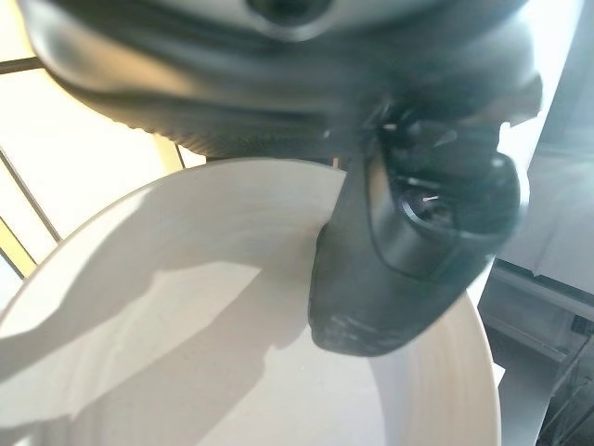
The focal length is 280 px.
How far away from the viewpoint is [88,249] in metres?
0.089

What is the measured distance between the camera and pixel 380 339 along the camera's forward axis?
87mm

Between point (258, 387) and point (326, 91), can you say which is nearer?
point (326, 91)

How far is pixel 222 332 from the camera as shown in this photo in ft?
0.394

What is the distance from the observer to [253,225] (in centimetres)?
11.5

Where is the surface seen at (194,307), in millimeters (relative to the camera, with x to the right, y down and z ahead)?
(-48, 30, 118)

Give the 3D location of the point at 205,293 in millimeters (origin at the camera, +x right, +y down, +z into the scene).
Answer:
(-44, 24, 119)

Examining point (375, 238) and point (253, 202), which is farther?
point (253, 202)

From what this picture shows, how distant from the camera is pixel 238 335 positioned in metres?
0.121

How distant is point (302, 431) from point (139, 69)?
12.8 cm

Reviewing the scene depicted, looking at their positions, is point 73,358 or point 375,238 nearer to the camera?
point 375,238

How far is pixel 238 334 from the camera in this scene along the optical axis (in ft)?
0.397

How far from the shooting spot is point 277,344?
122mm

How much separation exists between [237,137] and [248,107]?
1.5 cm

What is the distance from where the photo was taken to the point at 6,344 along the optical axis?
80 mm

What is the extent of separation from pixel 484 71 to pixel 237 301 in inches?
4.41

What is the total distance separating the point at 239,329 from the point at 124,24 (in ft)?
0.347

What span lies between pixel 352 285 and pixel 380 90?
0.169 ft

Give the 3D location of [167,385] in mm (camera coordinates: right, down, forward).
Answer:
(-56, 59, 112)

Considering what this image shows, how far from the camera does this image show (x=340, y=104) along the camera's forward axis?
2.54 inches

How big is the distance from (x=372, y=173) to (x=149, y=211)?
7.8cm
